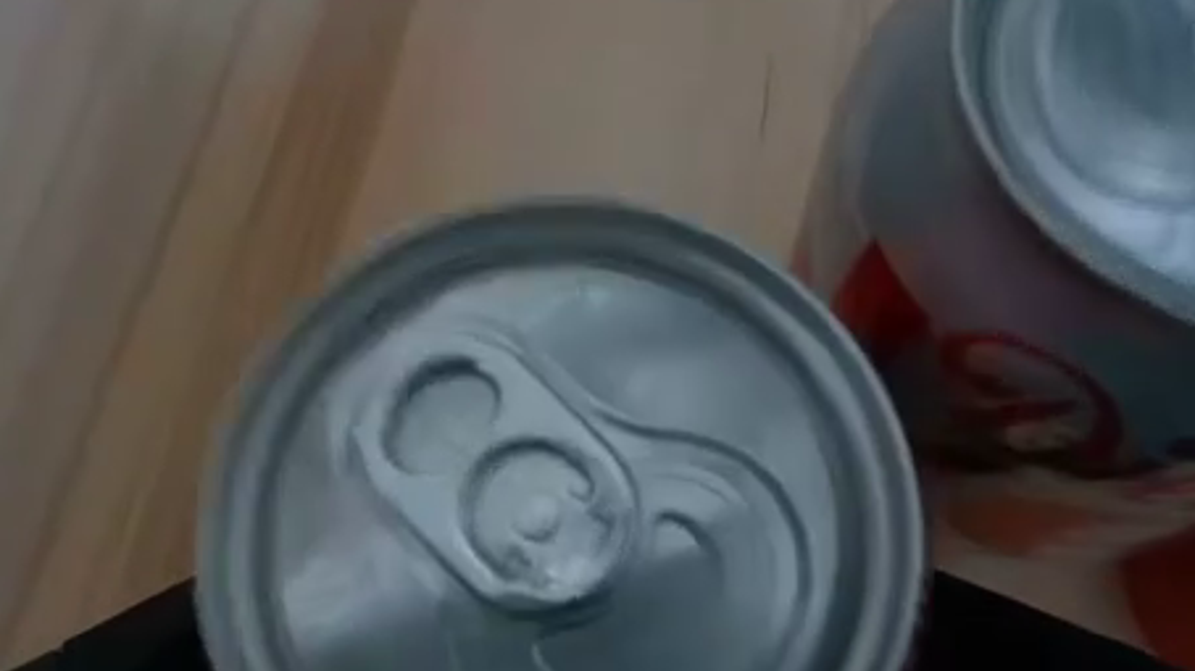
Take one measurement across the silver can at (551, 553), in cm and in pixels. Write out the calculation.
Actual size ~ 5.6 cm
Opposite edges: (201, 553), (925, 553)
Size in pixels = 925 - 201 = 724 px
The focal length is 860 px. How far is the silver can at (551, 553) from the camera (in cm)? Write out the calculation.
Depth = focal length * actual size / size in pixels = 860 * 5.6 / 724 = 6.7 cm
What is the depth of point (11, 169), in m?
0.243
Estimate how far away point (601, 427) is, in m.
0.068
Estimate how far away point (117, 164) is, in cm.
23.7
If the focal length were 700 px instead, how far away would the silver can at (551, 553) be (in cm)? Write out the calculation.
Depth = focal length * actual size / size in pixels = 700 * 5.6 / 724 = 5.4 cm
